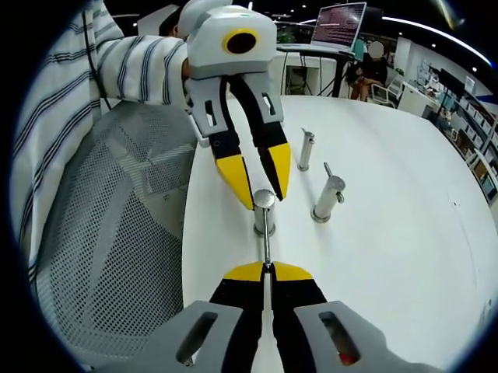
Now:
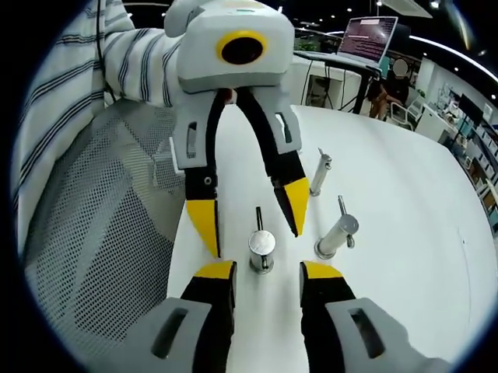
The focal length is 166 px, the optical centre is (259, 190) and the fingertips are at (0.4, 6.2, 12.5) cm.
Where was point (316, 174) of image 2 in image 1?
[302, 151]
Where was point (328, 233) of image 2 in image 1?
[320, 197]
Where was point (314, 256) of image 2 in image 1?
[312, 221]
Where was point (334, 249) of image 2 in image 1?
[328, 211]
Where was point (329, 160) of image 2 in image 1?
[312, 136]
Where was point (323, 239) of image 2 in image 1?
[316, 205]
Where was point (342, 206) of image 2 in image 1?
[328, 170]
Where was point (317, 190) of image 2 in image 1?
[305, 165]
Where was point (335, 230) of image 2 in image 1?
[325, 191]
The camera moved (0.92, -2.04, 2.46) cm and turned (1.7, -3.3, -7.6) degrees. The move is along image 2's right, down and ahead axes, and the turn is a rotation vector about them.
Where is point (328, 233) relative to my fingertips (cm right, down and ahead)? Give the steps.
In image 1: (320, 197)
Lens distortion: too large to triangulate
Estimated depth ≈ 14.8 cm
Right of the camera ≈ 6.7 cm
Down from the camera ≈ 4.2 cm
Offset = (right, down, depth) - fingertips = (6.7, 4.2, 14.8) - (0.4, 6.2, 12.5) = (6.3, -2.0, 2.3) cm
Between the fingers? no
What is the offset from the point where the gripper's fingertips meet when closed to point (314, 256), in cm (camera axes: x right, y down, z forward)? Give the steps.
In image 1: (312, 221)
Lens distortion: too large to triangulate
Estimated depth ≈ 16.8 cm
Right of the camera ≈ 6.2 cm
Down from the camera ≈ 7.4 cm
Offset = (right, down, depth) - fingertips = (6.2, 7.4, 16.8) - (0.4, 6.2, 12.5) = (5.8, 1.2, 4.3) cm
Between the fingers? no
